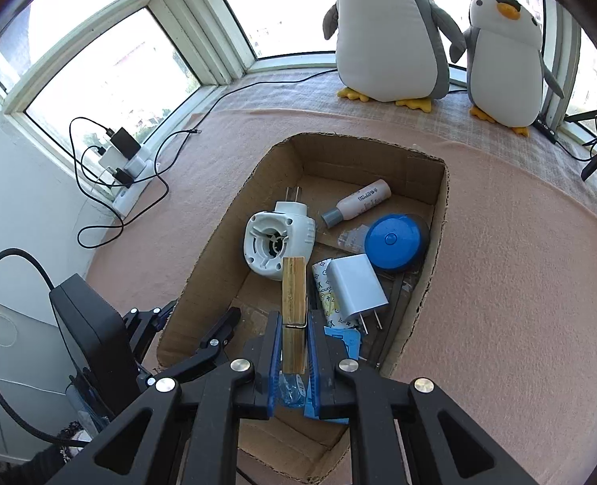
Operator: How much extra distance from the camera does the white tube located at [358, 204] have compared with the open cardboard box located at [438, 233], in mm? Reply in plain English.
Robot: Relative to the open cardboard box located at [438, 233], the white tube located at [358, 204] is further back by 65 millimeters.
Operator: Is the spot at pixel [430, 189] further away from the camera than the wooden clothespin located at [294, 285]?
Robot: Yes.
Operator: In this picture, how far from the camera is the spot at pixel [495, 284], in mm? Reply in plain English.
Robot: The spot at pixel [495, 284] is at a depth of 167 millimeters.
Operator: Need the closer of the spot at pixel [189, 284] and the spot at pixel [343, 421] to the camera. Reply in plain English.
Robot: Measured from the camera, the closer of the spot at pixel [189, 284] and the spot at pixel [343, 421] is the spot at pixel [343, 421].
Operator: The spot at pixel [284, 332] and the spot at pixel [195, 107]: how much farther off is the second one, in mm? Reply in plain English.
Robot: The difference in camera distance, the spot at pixel [195, 107] minus the spot at pixel [284, 332], is 378 millimeters.
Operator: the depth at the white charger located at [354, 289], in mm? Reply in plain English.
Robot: The camera is separated from the white charger located at [354, 289] by 175 millimeters.
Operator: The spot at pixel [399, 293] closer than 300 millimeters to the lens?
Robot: Yes.
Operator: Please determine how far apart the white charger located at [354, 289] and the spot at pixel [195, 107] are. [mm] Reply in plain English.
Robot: Going straight from the white charger located at [354, 289] to the spot at pixel [195, 107] covers 569 millimeters.
